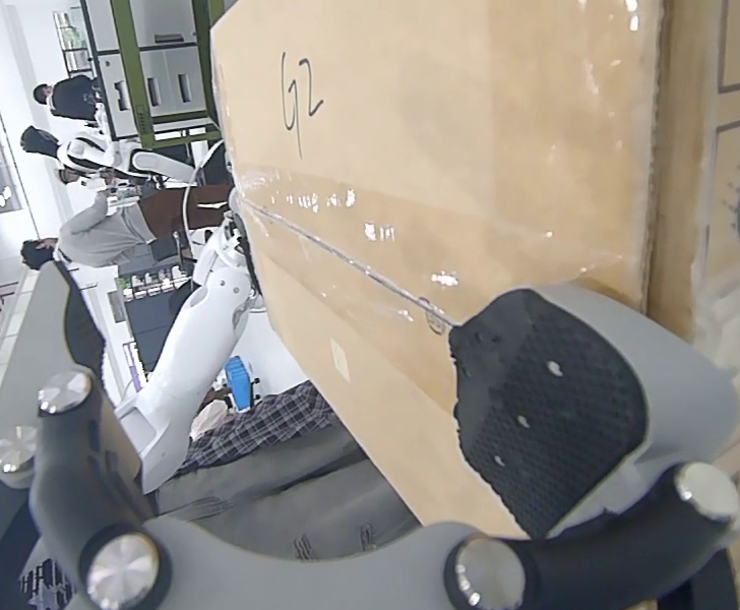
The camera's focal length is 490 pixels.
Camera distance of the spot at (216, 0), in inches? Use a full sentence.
Seen from the camera, the spot at (216, 0) lies at a depth of 57.2in.

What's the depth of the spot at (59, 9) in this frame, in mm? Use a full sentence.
The camera is separated from the spot at (59, 9) by 5323mm.

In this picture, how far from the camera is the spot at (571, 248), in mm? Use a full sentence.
Measured from the camera, the spot at (571, 248) is 107mm away.

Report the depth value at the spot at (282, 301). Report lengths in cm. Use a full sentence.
The depth of the spot at (282, 301) is 33.5cm.

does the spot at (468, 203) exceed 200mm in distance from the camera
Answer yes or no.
No

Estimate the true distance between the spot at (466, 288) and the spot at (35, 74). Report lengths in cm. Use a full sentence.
The estimated distance from the spot at (35, 74) to the spot at (466, 288) is 759.4cm.

